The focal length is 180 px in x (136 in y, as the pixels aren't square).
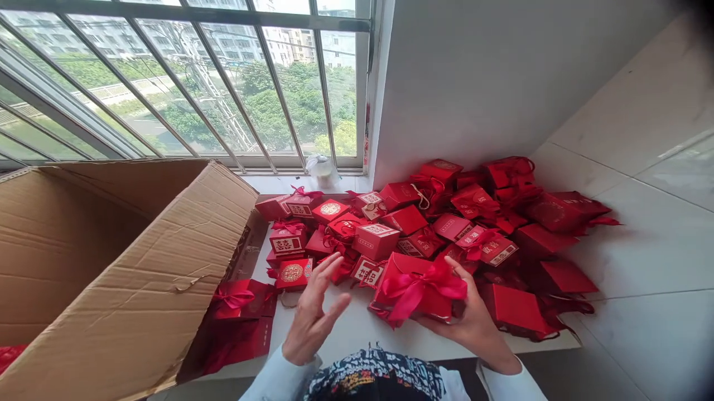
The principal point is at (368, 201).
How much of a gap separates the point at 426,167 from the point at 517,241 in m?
0.367

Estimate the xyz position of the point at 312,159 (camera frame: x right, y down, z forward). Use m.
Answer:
(-0.184, -0.181, 0.580)

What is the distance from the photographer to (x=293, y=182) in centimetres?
90.9

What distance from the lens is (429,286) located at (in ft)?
0.740

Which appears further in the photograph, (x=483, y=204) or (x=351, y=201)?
(x=351, y=201)

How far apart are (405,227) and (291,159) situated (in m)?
0.607

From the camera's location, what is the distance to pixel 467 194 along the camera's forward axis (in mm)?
492

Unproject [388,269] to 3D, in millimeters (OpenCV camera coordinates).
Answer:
(29, 132, 254)

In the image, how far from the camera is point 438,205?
567mm

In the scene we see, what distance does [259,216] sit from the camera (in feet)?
2.158

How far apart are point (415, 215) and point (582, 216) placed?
14.80 inches

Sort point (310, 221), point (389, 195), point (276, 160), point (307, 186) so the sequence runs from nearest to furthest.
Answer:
point (389, 195) → point (310, 221) → point (276, 160) → point (307, 186)

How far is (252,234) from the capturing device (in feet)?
2.064

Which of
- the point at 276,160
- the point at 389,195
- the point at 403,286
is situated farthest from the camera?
the point at 276,160

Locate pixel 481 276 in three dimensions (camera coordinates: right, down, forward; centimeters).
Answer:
(34.5, 30.5, 53.8)

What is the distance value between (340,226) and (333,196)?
238 millimetres

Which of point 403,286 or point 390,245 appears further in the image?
point 390,245

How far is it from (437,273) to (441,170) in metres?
0.388

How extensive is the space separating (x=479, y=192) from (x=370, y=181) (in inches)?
16.86

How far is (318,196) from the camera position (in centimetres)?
63.2

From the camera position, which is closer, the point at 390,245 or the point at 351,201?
the point at 390,245

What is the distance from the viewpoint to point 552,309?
456mm

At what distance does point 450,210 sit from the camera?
0.576 m
